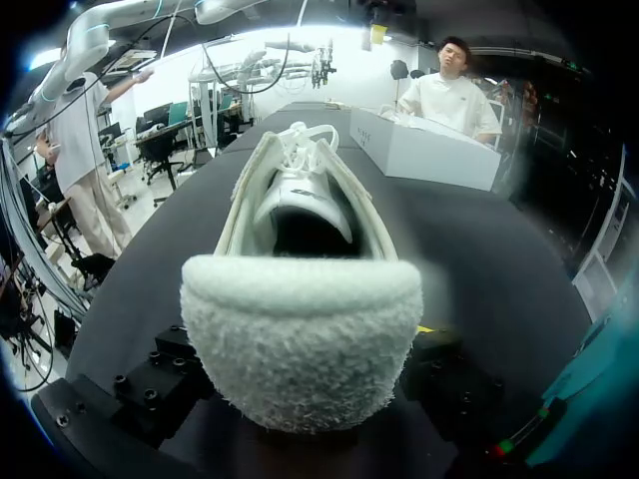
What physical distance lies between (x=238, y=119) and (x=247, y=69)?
2.339 meters

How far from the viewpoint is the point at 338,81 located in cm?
330.8

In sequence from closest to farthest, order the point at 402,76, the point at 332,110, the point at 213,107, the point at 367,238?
the point at 367,238 → the point at 332,110 → the point at 213,107 → the point at 402,76

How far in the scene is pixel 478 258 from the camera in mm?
192

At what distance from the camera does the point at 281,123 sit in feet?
2.788

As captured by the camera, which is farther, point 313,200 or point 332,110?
point 332,110

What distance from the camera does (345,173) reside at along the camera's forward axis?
0.334ft

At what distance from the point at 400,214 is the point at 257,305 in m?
0.255

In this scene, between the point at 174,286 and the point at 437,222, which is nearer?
the point at 174,286

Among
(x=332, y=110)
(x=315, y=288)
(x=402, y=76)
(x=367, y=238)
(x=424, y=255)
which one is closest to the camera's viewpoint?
(x=315, y=288)

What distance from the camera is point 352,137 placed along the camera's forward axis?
0.581m

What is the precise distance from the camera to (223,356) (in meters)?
0.045

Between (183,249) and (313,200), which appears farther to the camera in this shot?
(183,249)

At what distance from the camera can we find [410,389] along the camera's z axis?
61mm

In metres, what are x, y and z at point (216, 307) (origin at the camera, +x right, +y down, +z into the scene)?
(-0.022, 0.015, 0.044)

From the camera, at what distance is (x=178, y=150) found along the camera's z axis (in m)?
3.440

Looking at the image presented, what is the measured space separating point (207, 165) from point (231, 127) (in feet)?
10.646

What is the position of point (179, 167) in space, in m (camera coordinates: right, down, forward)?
(-2.059, -1.161, 2.646)

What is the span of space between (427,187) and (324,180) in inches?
11.64

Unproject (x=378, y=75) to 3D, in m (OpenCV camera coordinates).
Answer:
(1.376, -3.454, 3.190)

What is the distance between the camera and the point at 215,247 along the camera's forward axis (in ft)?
0.679

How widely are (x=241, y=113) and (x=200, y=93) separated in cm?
203.4

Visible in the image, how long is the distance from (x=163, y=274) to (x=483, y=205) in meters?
0.505
